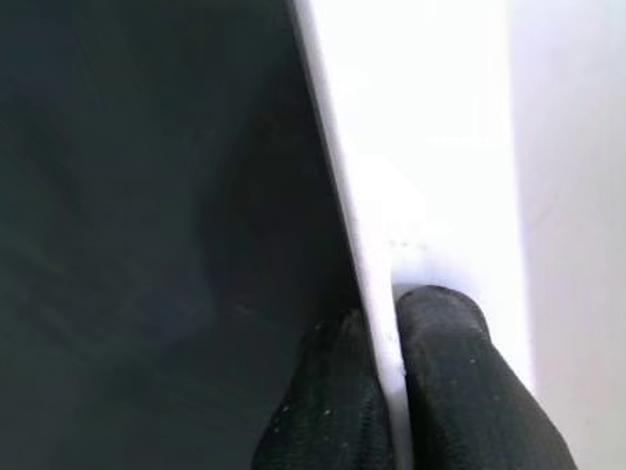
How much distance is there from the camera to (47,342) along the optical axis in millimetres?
110

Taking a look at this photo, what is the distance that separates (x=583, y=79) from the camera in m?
0.119

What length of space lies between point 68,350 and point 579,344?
0.364 ft

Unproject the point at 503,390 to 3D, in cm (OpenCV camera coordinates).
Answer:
(2.3, 1.8, 6.4)

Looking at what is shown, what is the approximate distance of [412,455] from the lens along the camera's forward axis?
69 millimetres

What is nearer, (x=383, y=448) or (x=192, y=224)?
(x=383, y=448)

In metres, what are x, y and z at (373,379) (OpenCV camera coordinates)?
(0.008, 0.018, 0.070)

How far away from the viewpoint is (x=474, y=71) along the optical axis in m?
0.112

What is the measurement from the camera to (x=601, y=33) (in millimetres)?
117

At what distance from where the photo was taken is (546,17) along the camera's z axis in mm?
112

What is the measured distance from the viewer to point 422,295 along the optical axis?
8.4 cm

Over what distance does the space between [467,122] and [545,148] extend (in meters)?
0.020

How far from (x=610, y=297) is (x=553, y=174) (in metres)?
0.033

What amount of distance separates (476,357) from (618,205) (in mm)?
76

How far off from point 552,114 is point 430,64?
3.1cm

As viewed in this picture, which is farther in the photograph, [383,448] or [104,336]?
[104,336]

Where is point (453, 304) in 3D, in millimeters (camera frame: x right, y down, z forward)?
(21, 10, 83)

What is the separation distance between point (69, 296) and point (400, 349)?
68 millimetres

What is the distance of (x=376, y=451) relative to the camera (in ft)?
0.199

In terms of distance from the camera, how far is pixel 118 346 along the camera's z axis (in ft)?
0.366
